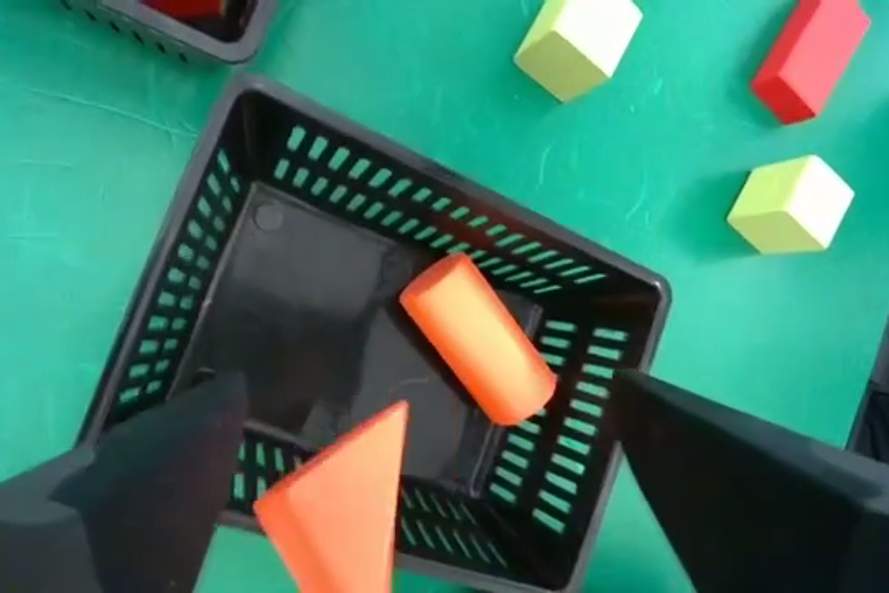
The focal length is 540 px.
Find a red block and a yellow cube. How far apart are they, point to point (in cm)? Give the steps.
Red block: at (815, 46), depth ≈ 26.2 cm
Yellow cube: at (794, 200), depth ≈ 24.0 cm
Gap across the image ≈ 8.5 cm
Depth gap = 26.2 − 24.0 = 2.2 cm
Straight-line distance = √(gap across the image² + depth gap²) = √(8.5² + 2.2²) = 8.8 cm
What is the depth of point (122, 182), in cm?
19.4
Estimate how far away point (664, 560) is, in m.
0.273
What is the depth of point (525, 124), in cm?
24.2
